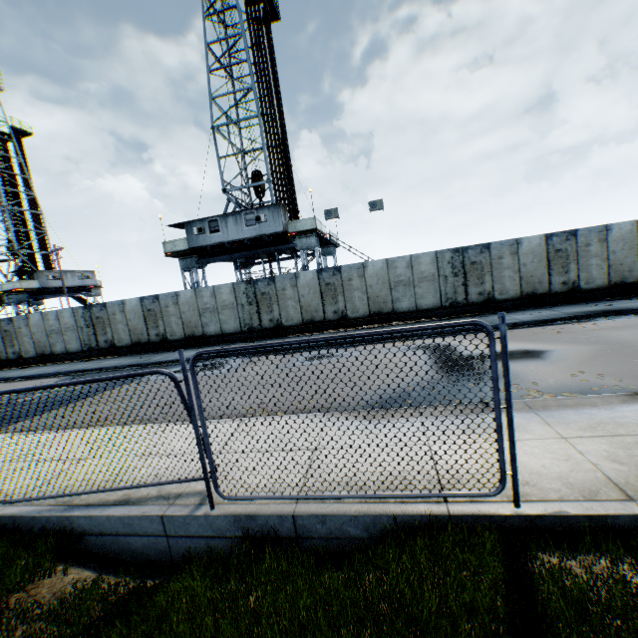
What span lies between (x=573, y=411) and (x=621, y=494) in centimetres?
218

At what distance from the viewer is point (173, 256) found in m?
22.9

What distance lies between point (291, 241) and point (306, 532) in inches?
782

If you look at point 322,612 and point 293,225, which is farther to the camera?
point 293,225

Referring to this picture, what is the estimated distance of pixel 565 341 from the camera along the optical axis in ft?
33.0

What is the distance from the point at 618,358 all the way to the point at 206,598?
1008 cm

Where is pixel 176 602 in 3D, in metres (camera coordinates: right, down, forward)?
(-1.45, 2.89, 3.25)

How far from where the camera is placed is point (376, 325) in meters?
16.8

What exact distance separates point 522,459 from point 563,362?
5355mm

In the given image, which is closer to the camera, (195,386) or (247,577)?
(247,577)

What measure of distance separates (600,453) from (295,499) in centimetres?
414

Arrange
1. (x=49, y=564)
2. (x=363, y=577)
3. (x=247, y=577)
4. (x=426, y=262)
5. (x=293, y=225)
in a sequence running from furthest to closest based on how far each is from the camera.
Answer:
(x=293, y=225) → (x=426, y=262) → (x=49, y=564) → (x=247, y=577) → (x=363, y=577)

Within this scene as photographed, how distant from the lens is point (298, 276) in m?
17.3

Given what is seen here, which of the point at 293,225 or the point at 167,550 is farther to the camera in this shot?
the point at 293,225

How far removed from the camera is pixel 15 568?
376 centimetres

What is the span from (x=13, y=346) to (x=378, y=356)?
24835 millimetres

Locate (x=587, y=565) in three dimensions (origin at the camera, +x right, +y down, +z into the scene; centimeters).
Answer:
(234, 215, 277)

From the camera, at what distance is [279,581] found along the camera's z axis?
3303mm

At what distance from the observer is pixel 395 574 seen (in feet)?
9.86

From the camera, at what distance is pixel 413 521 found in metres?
3.72

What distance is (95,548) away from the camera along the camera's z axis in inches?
184

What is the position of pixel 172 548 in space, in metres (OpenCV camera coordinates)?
(-2.02, 3.17, 4.41)

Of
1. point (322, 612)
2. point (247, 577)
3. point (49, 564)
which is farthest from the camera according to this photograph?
point (49, 564)
